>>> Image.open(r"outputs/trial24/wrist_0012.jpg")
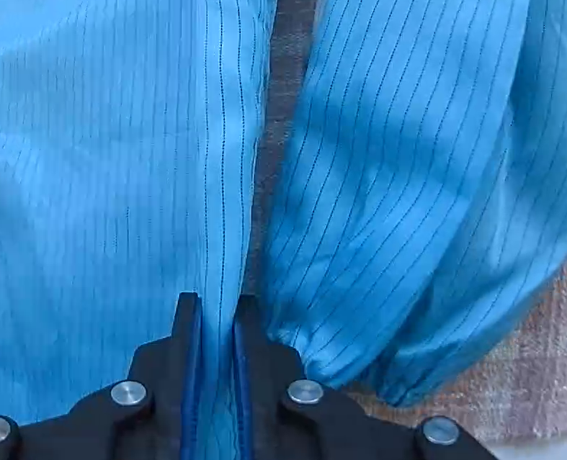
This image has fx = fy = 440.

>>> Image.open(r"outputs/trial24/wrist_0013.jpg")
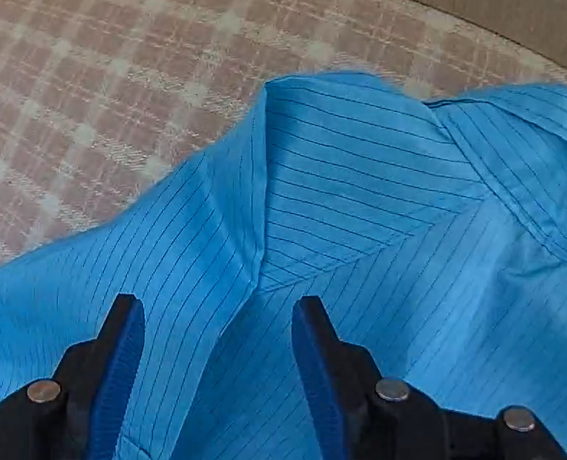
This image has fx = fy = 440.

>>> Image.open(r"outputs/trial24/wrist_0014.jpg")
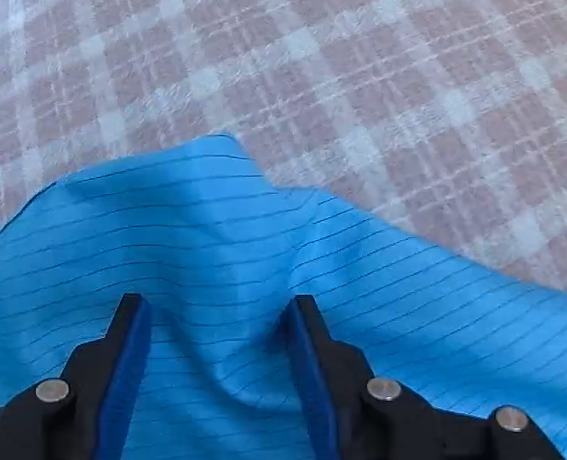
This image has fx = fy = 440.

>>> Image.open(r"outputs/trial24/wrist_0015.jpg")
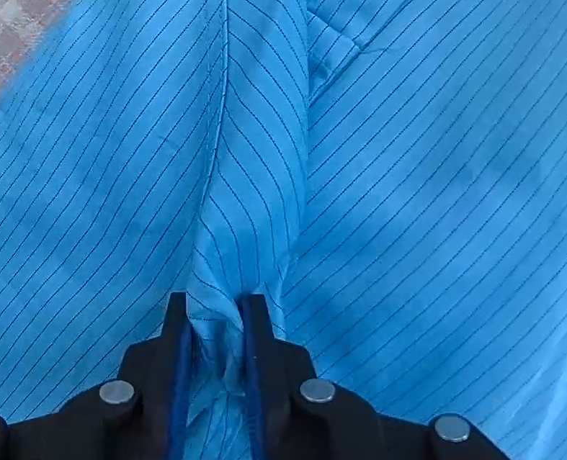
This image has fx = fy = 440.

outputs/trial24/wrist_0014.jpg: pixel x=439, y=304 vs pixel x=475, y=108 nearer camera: pixel x=439, y=304
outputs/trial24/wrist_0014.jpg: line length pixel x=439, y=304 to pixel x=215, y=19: 14.2 cm
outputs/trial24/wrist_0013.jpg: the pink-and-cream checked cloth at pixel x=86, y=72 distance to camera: 22.1 cm
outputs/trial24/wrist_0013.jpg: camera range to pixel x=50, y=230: 21.1 cm
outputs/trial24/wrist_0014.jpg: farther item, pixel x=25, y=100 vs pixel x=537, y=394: pixel x=25, y=100
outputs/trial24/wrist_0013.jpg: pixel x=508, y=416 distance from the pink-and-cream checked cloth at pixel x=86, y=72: 24.9 cm
